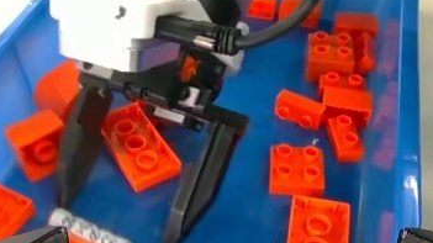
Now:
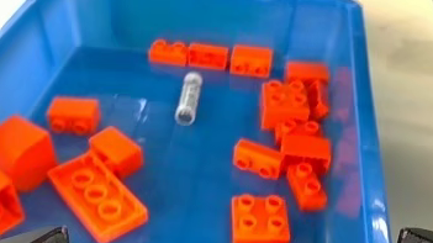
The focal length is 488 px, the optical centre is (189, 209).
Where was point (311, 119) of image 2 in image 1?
[355, 71]
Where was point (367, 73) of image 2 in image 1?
[415, 25]
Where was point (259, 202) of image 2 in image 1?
[297, 152]
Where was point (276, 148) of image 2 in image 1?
[318, 99]
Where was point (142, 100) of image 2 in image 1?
hidden
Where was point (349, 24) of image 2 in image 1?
out of view
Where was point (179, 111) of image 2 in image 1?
hidden
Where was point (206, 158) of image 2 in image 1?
[249, 107]
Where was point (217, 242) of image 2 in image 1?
[254, 187]
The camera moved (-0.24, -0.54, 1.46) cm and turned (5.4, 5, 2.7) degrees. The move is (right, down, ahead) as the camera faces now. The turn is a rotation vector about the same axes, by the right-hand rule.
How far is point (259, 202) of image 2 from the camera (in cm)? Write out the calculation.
Same point in image 1: (297, 152)
Lens distortion: small
Corrected for the turn = (297, 152) rotated by (-5.4, -5, -2.7) degrees = (251, 195)
Parallax in x = 251 - 259 = -8 px, too small to triangulate
Depth by eye: about 26.0 cm
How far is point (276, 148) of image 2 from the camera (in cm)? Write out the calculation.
Same point in image 1: (318, 99)
Lens distortion: small
Corrected for the turn = (318, 99) rotated by (-5.4, -5, -2.7) degrees = (268, 143)
Parallax in x = 268 - 276 = -8 px, too small to triangulate
Depth by eye: about 30.1 cm
